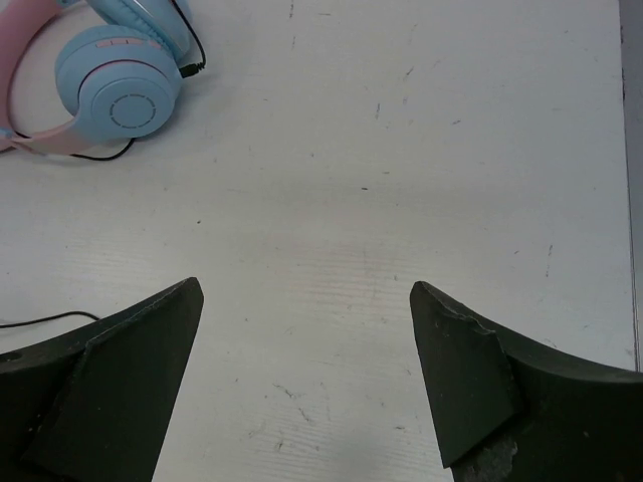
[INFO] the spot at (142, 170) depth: 33.4 centimetres
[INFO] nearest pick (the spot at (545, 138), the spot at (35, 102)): the spot at (545, 138)
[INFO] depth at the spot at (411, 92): 31.9 centimetres
